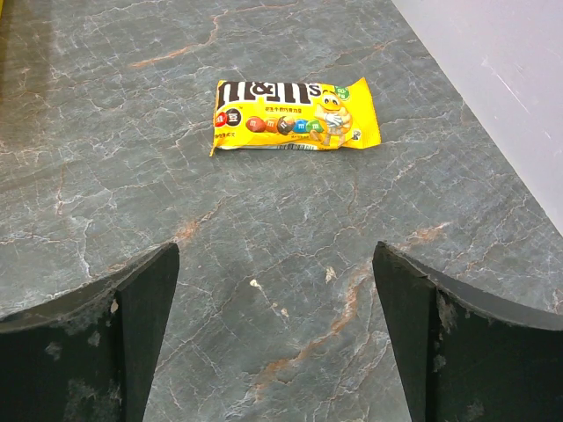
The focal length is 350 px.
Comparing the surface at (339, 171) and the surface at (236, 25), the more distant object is the surface at (236, 25).
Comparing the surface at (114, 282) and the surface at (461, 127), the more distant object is the surface at (461, 127).
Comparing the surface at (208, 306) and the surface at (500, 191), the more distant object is the surface at (500, 191).
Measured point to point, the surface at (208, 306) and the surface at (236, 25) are 27.8 cm apart.
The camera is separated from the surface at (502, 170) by 28.2 cm.
